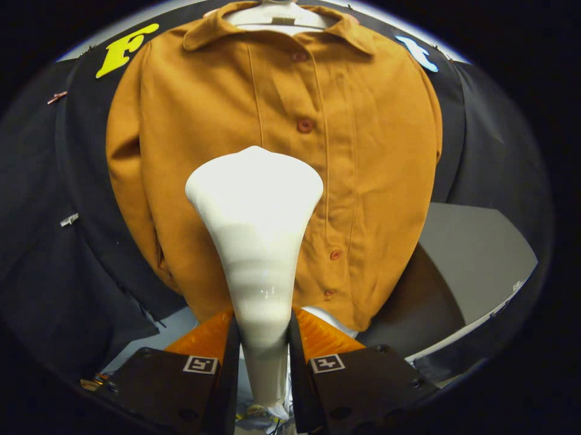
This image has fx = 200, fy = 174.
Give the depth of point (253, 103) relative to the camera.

The depth is 166 millimetres.

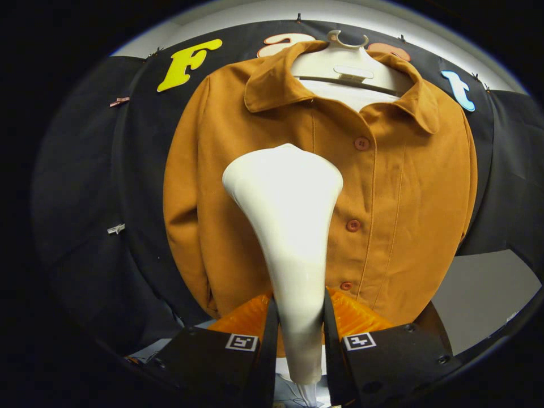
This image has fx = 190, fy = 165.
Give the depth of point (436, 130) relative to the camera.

The depth is 135 millimetres.

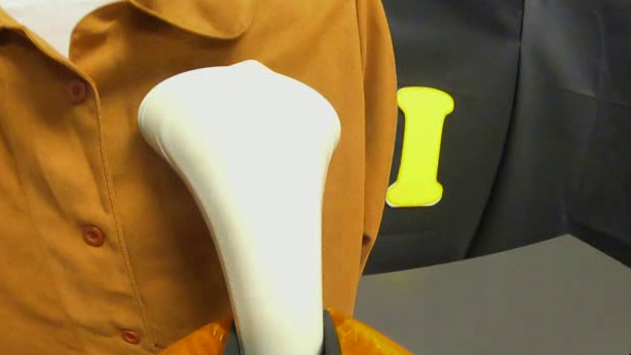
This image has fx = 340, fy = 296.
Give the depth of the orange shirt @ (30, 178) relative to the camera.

The depth is 150 millimetres.

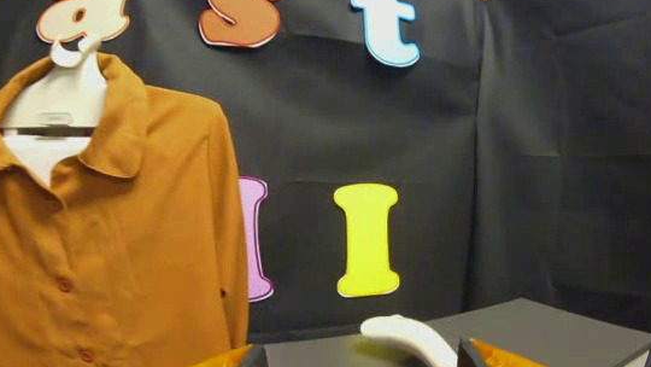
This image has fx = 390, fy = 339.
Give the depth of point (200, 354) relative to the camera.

The depth is 379 millimetres.

